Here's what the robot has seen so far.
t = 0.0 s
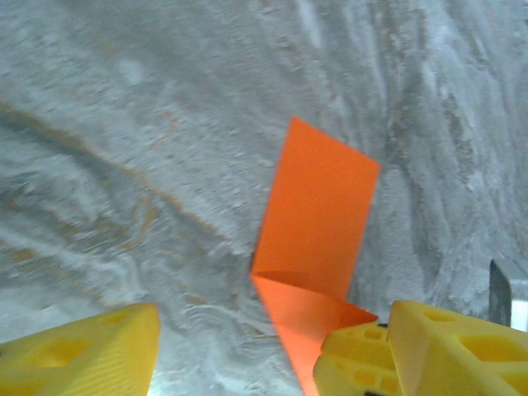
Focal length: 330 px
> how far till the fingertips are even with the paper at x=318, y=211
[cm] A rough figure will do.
approx. 13 cm
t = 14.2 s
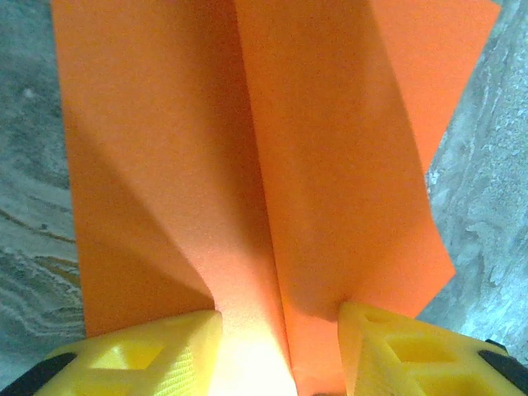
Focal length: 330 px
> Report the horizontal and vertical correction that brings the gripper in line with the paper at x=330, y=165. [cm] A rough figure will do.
right: 1 cm; up: 4 cm
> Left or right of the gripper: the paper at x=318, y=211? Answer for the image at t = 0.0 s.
right
